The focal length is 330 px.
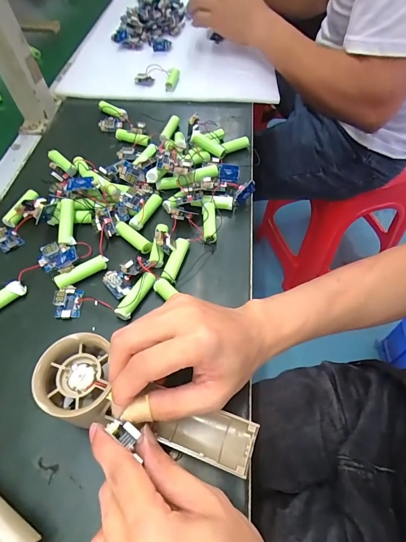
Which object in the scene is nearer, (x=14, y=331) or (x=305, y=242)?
(x=14, y=331)

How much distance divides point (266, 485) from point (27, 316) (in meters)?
0.327

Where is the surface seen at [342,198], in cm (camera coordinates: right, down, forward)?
(34.4, -18.0, 79.6)

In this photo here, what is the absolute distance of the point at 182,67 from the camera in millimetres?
634

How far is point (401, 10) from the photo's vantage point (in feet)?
1.370

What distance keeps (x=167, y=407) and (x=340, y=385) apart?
294 mm

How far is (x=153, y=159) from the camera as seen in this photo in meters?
0.398

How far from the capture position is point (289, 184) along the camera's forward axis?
0.784 meters

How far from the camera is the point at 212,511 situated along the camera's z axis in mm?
180

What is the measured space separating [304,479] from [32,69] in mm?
633

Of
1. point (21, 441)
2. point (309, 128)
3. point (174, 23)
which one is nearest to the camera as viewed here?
point (21, 441)

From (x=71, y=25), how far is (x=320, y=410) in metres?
1.227

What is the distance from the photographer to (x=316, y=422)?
0.393 m

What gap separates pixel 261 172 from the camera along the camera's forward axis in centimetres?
76.6

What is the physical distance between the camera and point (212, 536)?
0.163 m

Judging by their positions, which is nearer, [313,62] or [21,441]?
[21,441]

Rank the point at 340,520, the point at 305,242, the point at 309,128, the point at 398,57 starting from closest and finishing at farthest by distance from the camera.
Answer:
the point at 340,520 < the point at 398,57 < the point at 309,128 < the point at 305,242

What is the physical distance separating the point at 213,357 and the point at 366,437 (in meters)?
0.278

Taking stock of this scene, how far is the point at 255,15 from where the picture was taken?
0.547 metres

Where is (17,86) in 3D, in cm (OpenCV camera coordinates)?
(-25.4, -25.4, 45.2)

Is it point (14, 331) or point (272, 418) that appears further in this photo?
point (272, 418)

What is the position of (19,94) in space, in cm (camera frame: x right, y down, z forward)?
(-25.7, -24.8, 46.2)

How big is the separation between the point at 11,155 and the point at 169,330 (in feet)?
1.305
